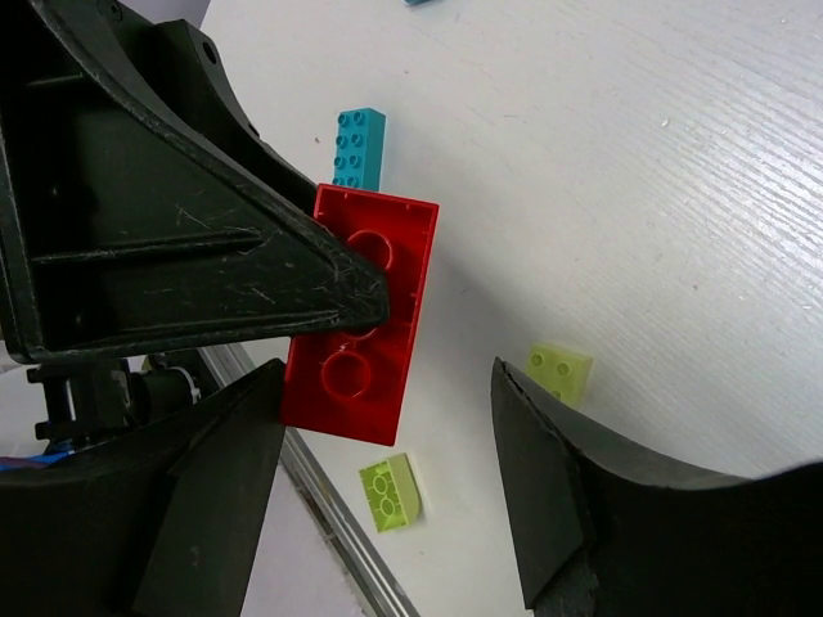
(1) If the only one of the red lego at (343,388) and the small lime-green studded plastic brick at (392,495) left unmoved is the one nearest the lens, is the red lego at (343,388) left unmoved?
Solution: yes
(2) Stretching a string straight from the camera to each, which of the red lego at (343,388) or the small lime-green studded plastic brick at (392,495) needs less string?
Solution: the red lego
